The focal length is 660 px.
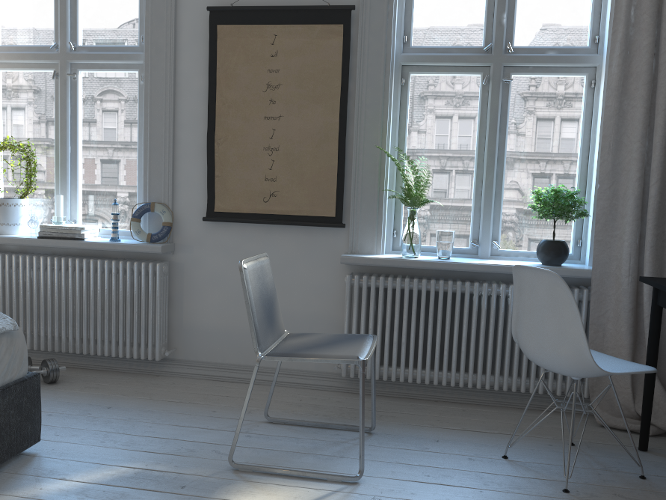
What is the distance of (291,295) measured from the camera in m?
3.63

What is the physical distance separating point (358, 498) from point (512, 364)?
1404 millimetres

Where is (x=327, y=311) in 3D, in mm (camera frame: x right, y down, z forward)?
(-29, 332, 3606)

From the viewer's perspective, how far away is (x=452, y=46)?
3521 mm

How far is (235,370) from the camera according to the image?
369cm

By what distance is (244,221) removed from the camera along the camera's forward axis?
11.8 ft

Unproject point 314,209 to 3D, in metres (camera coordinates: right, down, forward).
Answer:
(-0.10, -0.22, 3.53)

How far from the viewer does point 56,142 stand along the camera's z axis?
12.7 feet

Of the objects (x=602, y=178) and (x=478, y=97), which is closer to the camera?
(x=602, y=178)

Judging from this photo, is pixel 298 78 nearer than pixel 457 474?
No

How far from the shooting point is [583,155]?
11.3 ft

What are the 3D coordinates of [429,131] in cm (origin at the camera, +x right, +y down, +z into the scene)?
(51, -63, 357)

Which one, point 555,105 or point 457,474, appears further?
point 555,105

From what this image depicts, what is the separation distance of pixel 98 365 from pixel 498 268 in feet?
7.56

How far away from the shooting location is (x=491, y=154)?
3.48 metres

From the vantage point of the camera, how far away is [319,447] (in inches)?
109

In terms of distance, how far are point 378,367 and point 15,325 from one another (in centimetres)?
177

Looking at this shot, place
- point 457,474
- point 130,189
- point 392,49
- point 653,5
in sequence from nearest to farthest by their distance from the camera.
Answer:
point 457,474, point 653,5, point 392,49, point 130,189

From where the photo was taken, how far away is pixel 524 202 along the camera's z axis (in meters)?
3.53

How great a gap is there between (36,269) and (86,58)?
1.24 m

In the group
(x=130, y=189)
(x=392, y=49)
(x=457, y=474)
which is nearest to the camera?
(x=457, y=474)

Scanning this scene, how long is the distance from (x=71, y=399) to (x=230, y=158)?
4.85 ft

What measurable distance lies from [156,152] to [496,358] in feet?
6.97
